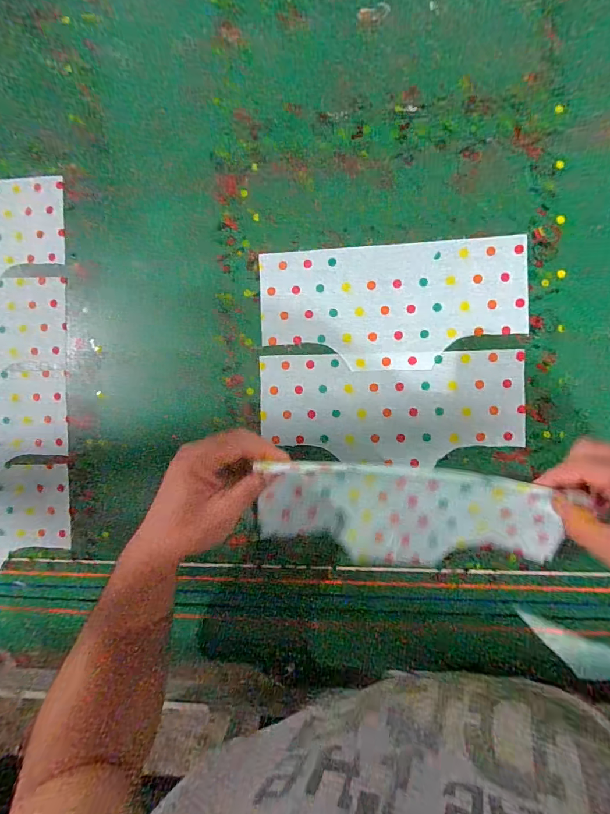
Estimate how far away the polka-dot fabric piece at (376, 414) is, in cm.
43.7
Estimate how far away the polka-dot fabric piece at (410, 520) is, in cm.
39.5
